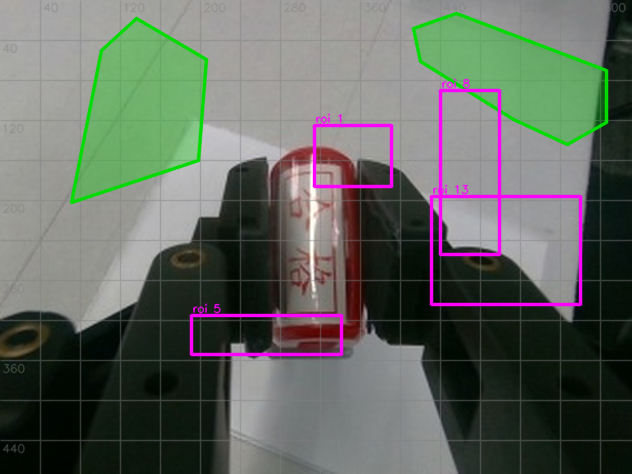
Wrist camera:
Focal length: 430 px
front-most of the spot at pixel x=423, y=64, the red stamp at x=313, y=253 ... the red stamp at x=313, y=253
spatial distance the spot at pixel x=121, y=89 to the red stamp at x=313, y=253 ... 14 cm
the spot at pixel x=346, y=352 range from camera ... 11 cm
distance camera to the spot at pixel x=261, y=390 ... 15 cm
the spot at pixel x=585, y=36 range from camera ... 23 cm
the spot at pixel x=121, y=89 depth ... 18 cm
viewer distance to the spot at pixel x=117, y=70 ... 19 cm
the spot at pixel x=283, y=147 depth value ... 18 cm
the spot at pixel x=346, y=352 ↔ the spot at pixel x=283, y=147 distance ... 10 cm
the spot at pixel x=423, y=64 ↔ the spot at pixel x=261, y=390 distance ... 16 cm
